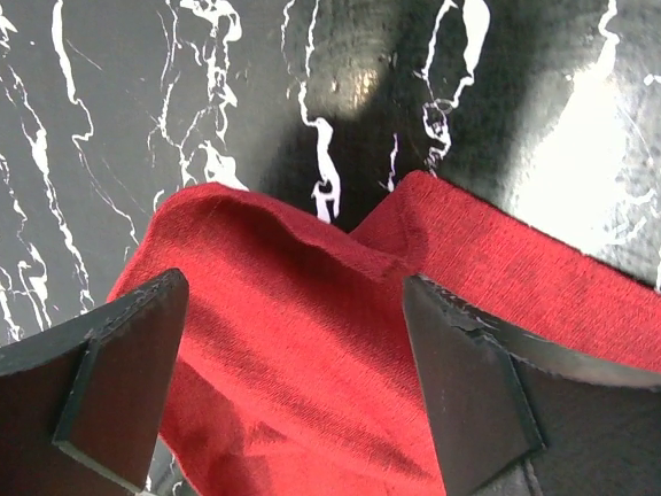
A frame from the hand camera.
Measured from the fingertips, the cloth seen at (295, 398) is 7 cm away.
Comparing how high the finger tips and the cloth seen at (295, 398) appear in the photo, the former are higher.
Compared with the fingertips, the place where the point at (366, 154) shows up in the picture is higher.
